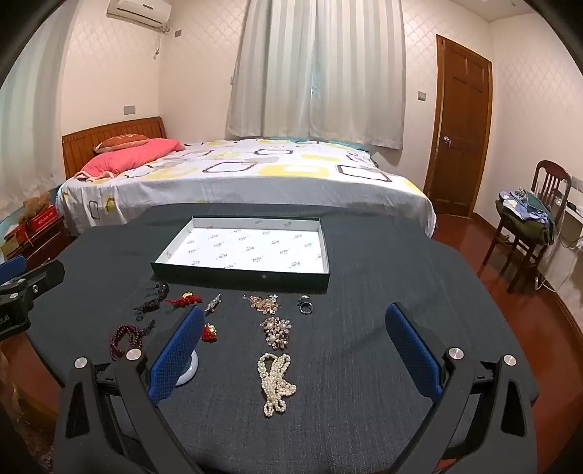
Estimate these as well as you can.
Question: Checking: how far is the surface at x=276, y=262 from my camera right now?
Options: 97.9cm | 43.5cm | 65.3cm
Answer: 43.5cm

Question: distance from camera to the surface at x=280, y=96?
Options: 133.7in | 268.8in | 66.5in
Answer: 66.5in

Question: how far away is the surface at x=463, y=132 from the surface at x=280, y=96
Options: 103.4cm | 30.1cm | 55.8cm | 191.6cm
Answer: 191.6cm

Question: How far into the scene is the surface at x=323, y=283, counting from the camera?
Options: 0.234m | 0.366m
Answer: 0.366m

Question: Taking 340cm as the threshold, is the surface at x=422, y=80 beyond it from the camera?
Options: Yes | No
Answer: No

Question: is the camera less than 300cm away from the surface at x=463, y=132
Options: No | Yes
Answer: Yes

